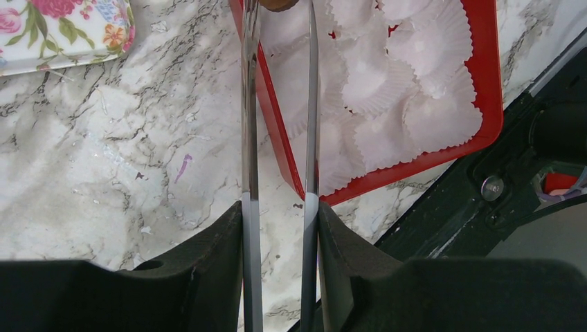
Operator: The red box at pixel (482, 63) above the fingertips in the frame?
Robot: Yep.
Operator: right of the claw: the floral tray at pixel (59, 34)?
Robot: Nope.
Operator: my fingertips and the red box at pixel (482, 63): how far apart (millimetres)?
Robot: 218 mm.
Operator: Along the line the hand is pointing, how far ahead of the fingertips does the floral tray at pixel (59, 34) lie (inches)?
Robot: 4.7 in.
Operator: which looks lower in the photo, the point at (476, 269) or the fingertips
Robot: The point at (476, 269).
